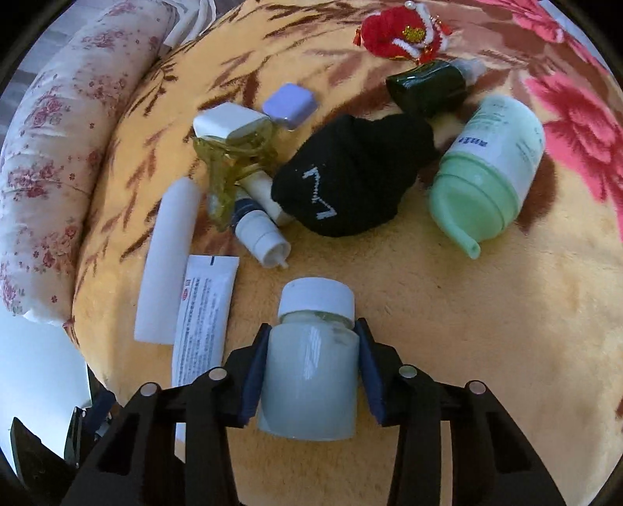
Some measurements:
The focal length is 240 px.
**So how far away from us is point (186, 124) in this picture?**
Depth: 18.5 centimetres.

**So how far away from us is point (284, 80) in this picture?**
Depth: 15.2 centimetres.

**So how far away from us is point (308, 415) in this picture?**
Depth: 7.5 centimetres.

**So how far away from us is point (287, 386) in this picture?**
Depth: 8.3 centimetres.

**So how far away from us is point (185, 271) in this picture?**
Depth: 14.1 centimetres.

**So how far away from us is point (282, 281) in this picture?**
Depth: 13.3 centimetres.

